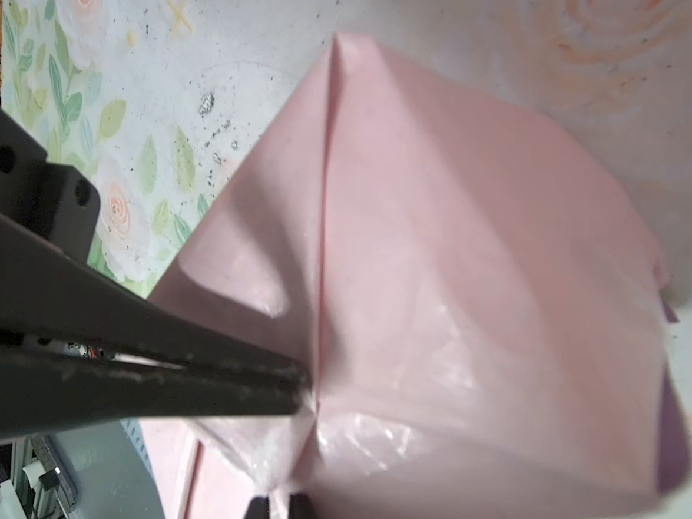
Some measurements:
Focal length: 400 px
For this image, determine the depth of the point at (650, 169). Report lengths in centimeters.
The camera is 16.0 centimeters from the point at (650, 169).

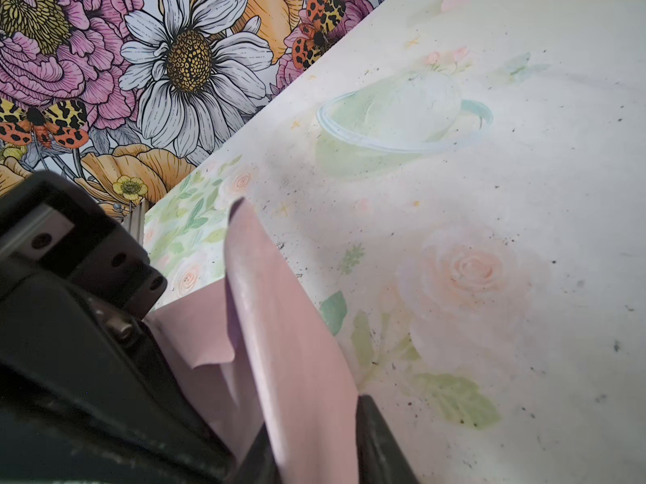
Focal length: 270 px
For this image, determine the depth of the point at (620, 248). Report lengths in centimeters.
The camera is 18.2 centimeters from the point at (620, 248).

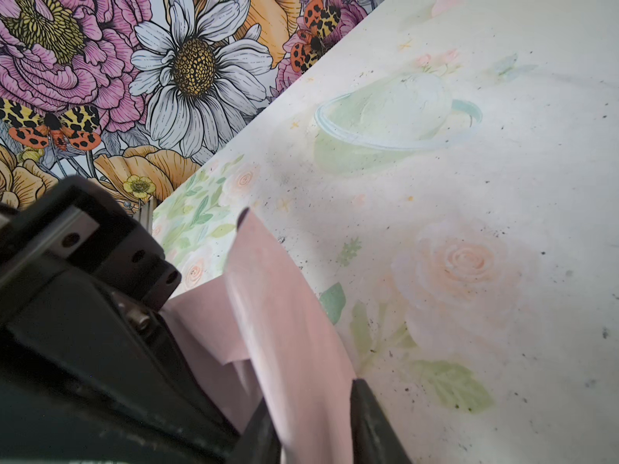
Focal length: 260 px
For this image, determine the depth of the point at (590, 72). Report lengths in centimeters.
The camera is 25.0 centimeters from the point at (590, 72).

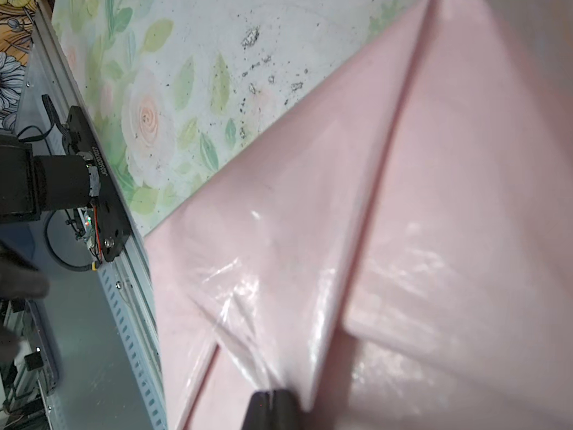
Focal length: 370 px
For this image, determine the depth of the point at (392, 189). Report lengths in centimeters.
The camera is 6.6 centimeters from the point at (392, 189).

